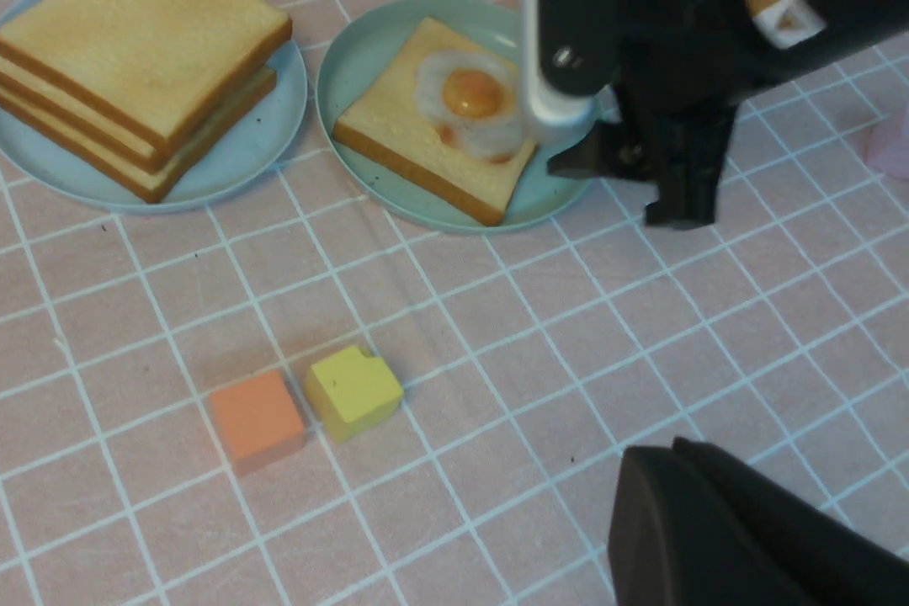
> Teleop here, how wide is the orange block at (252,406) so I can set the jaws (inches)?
around 1.5 inches
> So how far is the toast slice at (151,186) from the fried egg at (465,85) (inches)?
around 8.2 inches
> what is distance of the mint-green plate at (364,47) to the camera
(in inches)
around 20.8 inches
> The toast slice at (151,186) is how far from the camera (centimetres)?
around 42.9 centimetres
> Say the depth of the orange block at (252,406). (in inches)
around 14.5 inches
